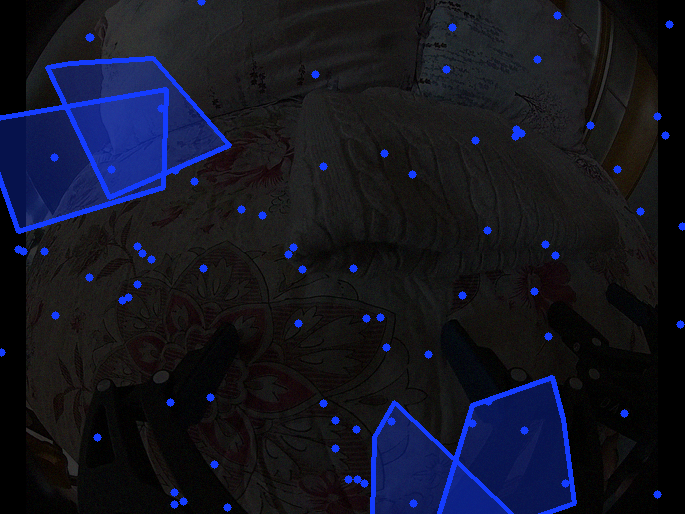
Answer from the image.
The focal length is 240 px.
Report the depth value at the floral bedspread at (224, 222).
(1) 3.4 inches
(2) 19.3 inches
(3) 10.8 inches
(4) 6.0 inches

4

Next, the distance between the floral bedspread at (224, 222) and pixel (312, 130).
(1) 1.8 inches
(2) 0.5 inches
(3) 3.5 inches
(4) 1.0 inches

3

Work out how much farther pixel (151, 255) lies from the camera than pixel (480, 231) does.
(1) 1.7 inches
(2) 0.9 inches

1

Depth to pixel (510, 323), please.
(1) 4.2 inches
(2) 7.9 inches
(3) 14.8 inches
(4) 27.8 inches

1

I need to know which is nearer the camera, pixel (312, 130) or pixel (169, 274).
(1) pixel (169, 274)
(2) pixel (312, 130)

2

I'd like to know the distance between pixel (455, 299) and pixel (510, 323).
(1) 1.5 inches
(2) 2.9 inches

1

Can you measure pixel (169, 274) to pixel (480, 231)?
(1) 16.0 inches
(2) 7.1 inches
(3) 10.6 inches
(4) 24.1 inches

2

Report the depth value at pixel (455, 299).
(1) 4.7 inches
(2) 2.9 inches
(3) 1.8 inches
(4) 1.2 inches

1

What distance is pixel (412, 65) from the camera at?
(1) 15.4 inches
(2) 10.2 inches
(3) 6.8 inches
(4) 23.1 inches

2

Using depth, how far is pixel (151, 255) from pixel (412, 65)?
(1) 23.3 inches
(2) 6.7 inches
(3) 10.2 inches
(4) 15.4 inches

4

